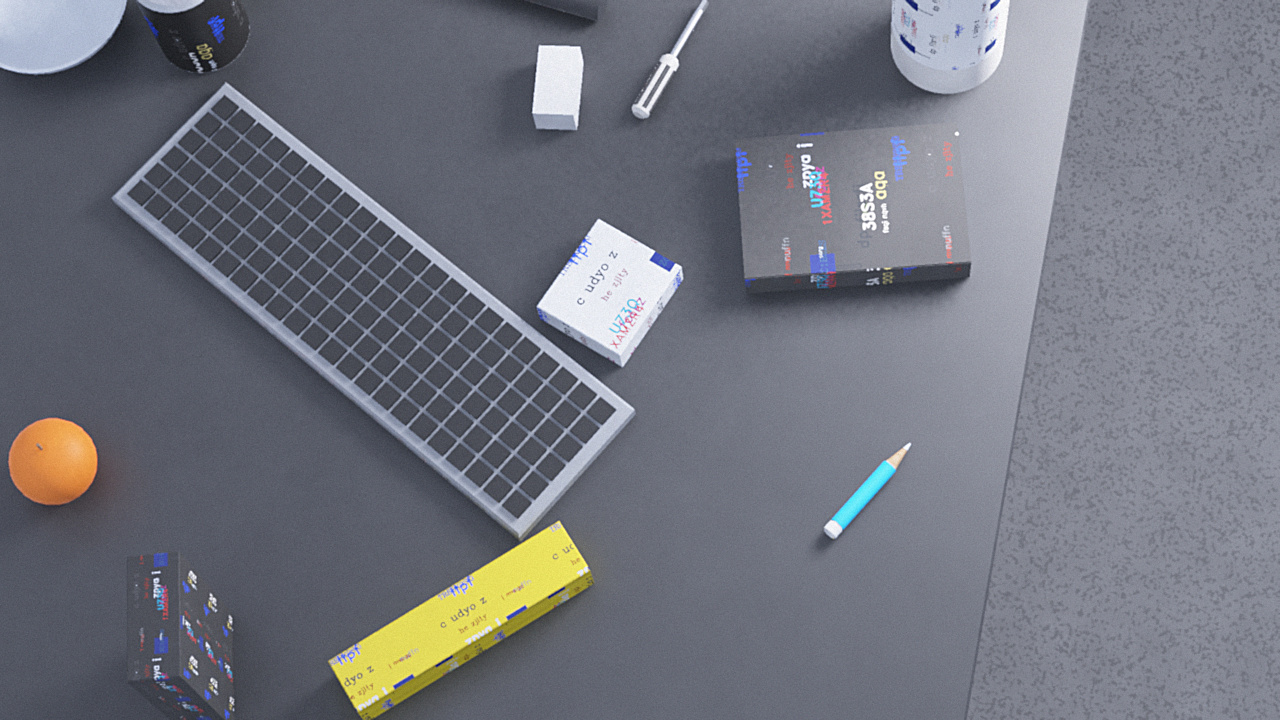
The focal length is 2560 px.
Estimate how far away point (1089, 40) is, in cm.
280.0
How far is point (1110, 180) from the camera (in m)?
2.740
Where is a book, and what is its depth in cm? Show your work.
Location: (852, 208)
Edges: (740, 216), (964, 199)
Apparent span = √((964 - 740)² + (216 - 199)²) = 225 px
Real span ≈ 17.0 cm
Distance from the camera = focal length × real span / apparent span = 2560 × 17.0 / 225 = 193.4 cm
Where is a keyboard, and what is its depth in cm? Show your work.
Location: (375, 310)
Edges: (318, 372), (425, 243)
Apparent span = √((425 - 318)² + (372 - 243)²) = 168 px
Real span ≈ 13.0 cm
Distance from the camera = focal length × real span / apparent span = 2560 × 13.0 / 168 = 198.1 cm
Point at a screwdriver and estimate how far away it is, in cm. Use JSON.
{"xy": [664, 70], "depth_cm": 201.0}
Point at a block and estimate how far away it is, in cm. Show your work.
Location: (558, 87)
Edges: (554, 128), (561, 46)
Apparent span = √((561 - 554)² + (128 - 46)²) = 82 px
Real span ≈ 6.6 cm
Distance from the camera = focal length × real span / apparent span = 2560 × 6.6 / 82 = 206.0 cm
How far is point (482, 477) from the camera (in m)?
1.901
